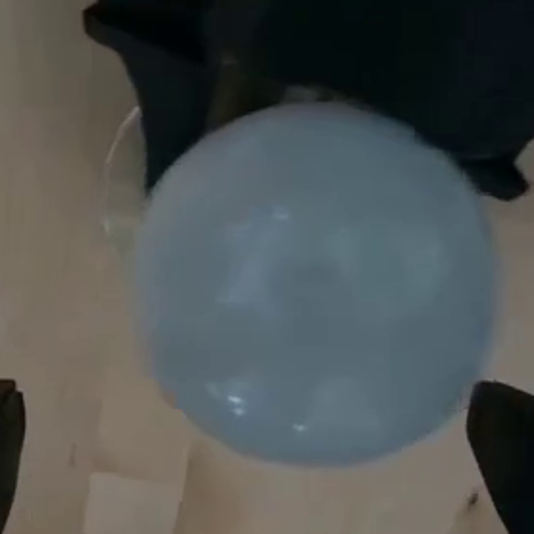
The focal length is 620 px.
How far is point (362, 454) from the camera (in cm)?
10.3
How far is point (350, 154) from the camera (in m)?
0.094
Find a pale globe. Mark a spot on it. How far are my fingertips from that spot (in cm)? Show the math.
Where the fingertips would meet: pixel (249, 408), depth ~ 11.0 cm
Pale globe: pixel (312, 285), depth ~ 9.4 cm
Ahead = object depth - fingertip depth = 9.4 - 11.0 = -1.6 cm
Right of the fingertips ~ 0.8 cm
Down from the fingertips ~ -2.1 cm
Straight-line distance = sqrt(ahead**2 + right**2 + down**2) = sqrt((-1.6)**2 + 0.8**2 + (-2.1)**2) = 2.8 cm
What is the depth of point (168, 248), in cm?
10.1
